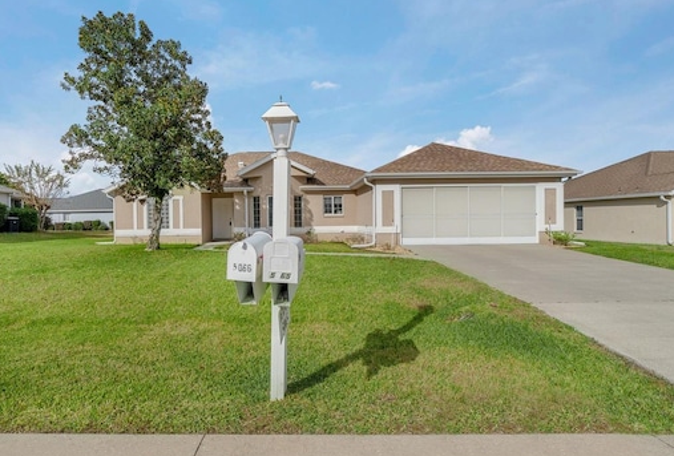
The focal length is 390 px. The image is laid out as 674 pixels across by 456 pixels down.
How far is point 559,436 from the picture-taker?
299 cm

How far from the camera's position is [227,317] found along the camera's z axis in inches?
247

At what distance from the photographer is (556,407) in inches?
134

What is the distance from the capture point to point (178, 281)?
8545 millimetres

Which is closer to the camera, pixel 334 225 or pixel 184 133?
pixel 184 133

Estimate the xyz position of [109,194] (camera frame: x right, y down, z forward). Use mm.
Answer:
(-10652, -1555, 18950)

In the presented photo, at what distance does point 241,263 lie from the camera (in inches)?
127

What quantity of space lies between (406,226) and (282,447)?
46.2 ft

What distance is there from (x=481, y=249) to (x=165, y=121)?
467 inches

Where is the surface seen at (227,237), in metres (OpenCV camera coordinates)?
(-5.55, 0.48, 20.40)

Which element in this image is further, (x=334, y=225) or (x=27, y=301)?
(x=334, y=225)

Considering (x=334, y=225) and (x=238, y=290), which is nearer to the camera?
(x=238, y=290)

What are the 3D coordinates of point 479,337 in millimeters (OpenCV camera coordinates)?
(1883, 1441, 5149)

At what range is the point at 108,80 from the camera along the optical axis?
1291 centimetres

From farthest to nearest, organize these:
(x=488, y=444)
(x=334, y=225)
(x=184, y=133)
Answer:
(x=334, y=225) > (x=184, y=133) > (x=488, y=444)

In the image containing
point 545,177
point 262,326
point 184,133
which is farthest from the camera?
point 545,177

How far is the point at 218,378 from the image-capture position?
4.11 metres

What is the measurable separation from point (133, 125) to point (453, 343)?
456 inches

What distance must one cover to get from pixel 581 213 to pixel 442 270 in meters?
18.6

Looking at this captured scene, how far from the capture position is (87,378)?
4156 millimetres

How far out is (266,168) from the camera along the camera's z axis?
61.7 feet

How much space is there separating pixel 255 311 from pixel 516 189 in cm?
1377

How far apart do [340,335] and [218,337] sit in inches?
65.3
